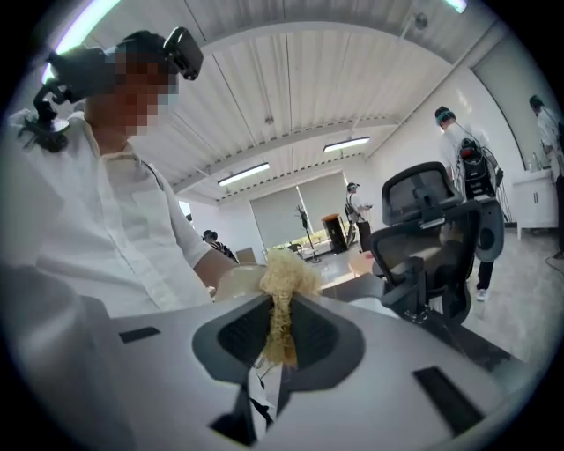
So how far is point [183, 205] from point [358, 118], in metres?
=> My estimate is 4.579 m.
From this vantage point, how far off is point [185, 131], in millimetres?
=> Roughly 1407 mm from the viewpoint.
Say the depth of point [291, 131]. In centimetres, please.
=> I'd say 224.0 cm.
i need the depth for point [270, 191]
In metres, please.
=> The depth is 4.123 m.
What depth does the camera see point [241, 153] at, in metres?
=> Close to 2.401 m.
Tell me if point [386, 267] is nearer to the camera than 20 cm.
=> nope
